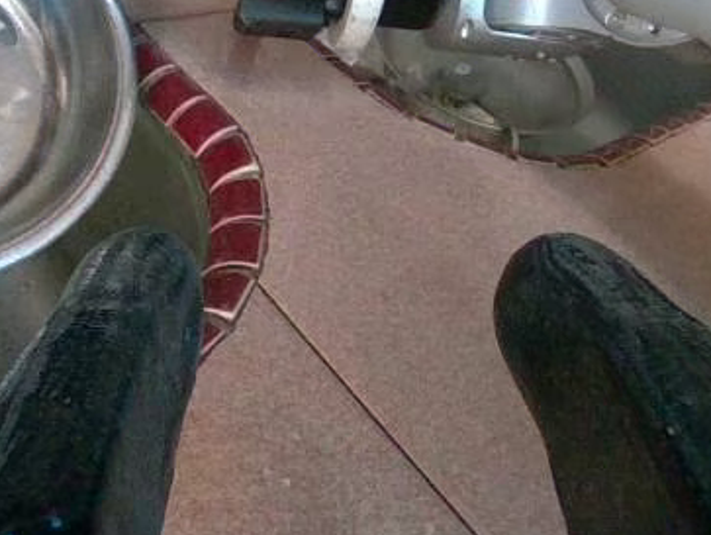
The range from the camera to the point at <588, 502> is 8 centimeters.
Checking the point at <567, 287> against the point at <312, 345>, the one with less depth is the point at <567, 287>.
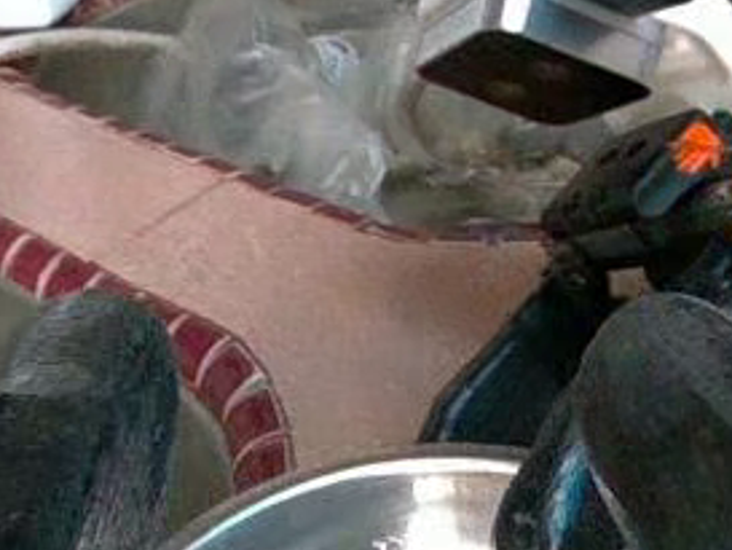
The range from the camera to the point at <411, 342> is 31 centimeters.
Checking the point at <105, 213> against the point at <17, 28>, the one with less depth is the point at <105, 213>.
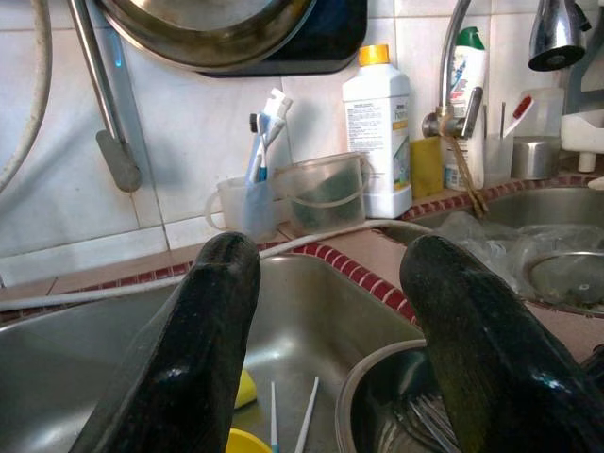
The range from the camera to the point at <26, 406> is 38 centimeters.
